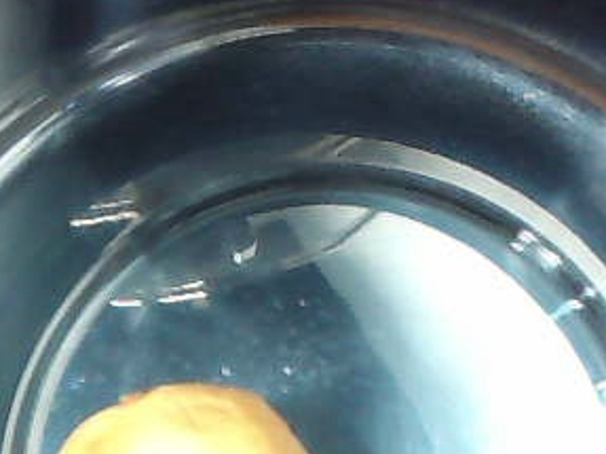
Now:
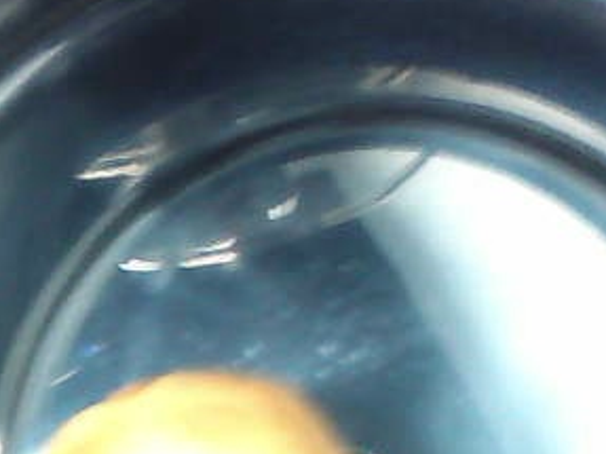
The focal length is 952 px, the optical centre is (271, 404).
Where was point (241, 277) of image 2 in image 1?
[214, 311]
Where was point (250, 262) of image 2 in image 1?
[221, 298]
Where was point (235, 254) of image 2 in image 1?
[208, 291]
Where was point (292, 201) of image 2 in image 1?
[255, 247]
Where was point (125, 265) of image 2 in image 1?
[114, 301]
